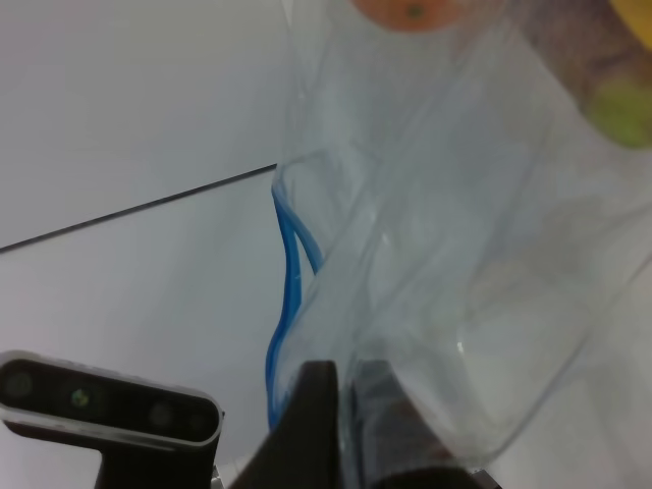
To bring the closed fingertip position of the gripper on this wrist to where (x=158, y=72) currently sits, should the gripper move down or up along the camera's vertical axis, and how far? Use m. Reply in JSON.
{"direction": "up", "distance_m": 0.161}

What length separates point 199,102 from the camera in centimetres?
49.1

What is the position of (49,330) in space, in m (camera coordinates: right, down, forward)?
(-0.232, 0.071, 0.521)

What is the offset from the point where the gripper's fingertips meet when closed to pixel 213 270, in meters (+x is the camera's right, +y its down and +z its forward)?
(-0.105, -0.008, 0.431)

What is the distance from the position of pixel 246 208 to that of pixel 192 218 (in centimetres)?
4.7

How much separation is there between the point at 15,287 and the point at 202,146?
189 millimetres

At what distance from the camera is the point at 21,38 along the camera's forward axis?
45.1 centimetres

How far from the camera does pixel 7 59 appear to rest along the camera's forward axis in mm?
452

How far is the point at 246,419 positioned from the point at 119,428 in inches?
21.25

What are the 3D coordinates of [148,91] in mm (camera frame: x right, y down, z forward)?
(-137, -118, 477)

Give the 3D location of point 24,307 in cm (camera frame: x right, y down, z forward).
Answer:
(-24.8, 5.0, 51.2)

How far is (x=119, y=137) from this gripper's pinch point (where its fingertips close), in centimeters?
41.5

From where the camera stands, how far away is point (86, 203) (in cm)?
49.5

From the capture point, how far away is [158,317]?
0.548 metres

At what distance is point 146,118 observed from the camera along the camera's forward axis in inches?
19.05

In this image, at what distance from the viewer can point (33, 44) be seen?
0.453 metres

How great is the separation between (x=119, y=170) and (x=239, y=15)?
15.2 centimetres

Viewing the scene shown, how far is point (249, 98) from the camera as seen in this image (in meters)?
0.503

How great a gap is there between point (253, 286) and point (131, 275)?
0.107 m

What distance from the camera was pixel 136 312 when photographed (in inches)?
21.19

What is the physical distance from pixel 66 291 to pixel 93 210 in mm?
74
